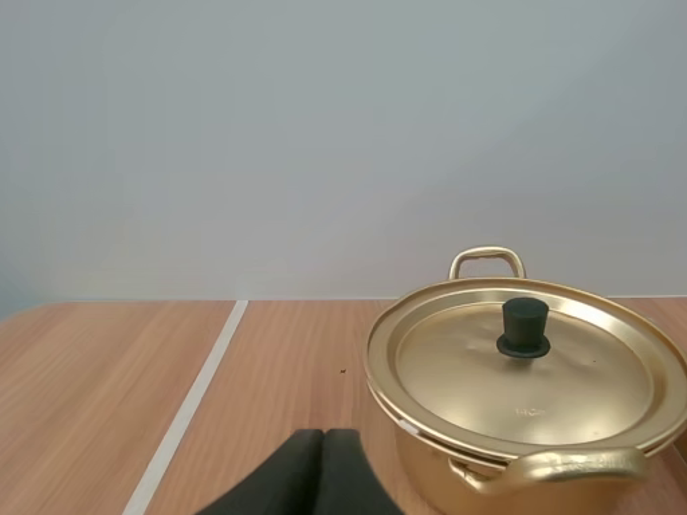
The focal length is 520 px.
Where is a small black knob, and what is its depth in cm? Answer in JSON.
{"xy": [523, 326], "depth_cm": 26.4}
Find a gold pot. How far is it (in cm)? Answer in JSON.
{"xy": [534, 490], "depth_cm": 22.4}
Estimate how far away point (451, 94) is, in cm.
39.6
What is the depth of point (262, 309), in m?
0.485
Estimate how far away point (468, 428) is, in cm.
23.4
